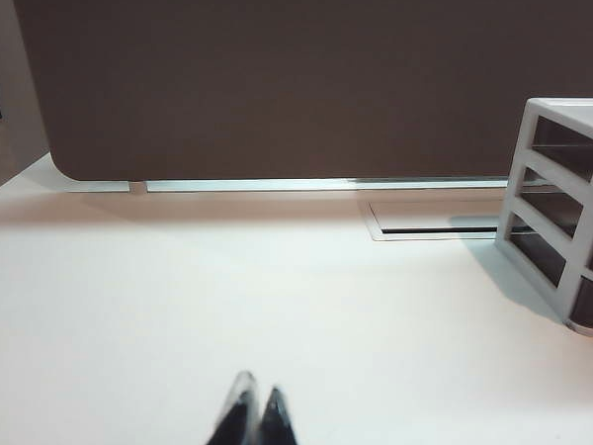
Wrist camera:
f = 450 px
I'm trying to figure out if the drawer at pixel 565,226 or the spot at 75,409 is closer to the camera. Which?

That's the spot at 75,409.

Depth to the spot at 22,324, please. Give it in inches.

Close to 14.8 in.

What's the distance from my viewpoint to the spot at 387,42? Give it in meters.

I'd estimate 0.535 m.

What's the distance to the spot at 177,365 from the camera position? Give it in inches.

13.1 in.

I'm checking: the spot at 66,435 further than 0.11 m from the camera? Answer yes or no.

yes

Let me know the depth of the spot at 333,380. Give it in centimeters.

About 31.9 cm.

